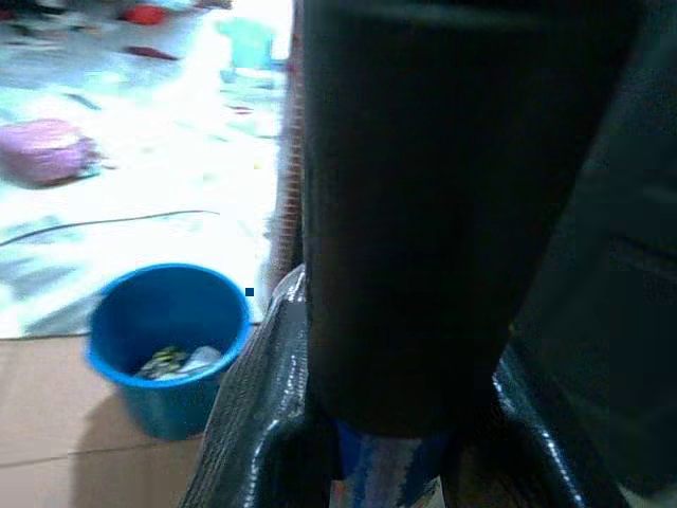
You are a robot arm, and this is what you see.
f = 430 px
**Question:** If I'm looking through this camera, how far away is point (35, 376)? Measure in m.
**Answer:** 0.879 m.

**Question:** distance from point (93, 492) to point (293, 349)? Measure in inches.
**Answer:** 36.3 in.

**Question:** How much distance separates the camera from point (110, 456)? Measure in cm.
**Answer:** 80.6 cm.

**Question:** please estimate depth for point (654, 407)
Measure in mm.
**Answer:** 802 mm.

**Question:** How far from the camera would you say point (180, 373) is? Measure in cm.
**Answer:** 89.8 cm.

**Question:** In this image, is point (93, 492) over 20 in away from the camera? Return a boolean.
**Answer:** True

